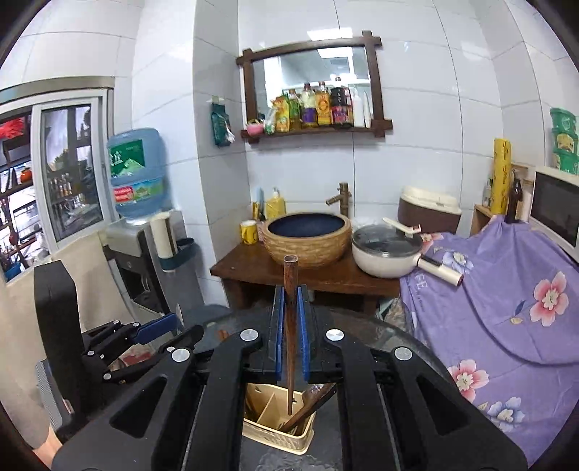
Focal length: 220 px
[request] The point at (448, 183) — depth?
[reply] Looks like 902 mm.
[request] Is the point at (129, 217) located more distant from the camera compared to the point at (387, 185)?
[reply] Nope
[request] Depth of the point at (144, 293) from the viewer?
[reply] Looks like 932 mm.
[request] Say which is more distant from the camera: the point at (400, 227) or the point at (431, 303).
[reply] I think the point at (400, 227).
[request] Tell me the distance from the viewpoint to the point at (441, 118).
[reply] Maybe 796 mm.
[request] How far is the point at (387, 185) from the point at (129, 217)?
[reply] Somewhere around 1240 mm.
